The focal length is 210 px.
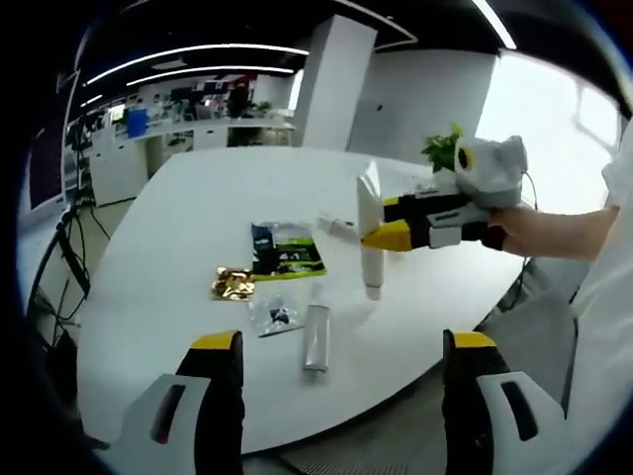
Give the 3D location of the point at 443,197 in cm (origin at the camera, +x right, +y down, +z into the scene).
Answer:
(12.7, -5.5, 22.2)

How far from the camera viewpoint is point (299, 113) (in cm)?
249.0

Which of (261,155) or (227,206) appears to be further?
(261,155)

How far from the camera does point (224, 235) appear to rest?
358mm

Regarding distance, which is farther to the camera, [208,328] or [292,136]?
[292,136]

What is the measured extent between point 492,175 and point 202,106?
3.96 m

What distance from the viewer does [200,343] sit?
7.9 centimetres

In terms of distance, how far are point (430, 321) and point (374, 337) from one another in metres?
0.11

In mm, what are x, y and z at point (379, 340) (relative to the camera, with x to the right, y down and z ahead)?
(56, 128, 252)

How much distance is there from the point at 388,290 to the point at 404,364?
0.13 meters

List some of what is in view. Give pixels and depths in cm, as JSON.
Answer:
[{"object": "round white table", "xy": [178, 228], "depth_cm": 34.0}, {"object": "green sachet", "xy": [286, 249], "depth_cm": 36.1}]

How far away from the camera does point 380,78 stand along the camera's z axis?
256.0 centimetres

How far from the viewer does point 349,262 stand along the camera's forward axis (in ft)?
1.22

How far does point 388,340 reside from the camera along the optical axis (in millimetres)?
254

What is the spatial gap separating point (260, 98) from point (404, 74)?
4021 millimetres

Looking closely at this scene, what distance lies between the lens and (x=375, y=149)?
9.980 ft

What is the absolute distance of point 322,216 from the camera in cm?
44.1

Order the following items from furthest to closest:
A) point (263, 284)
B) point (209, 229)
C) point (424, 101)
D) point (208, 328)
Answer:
point (424, 101)
point (209, 229)
point (263, 284)
point (208, 328)
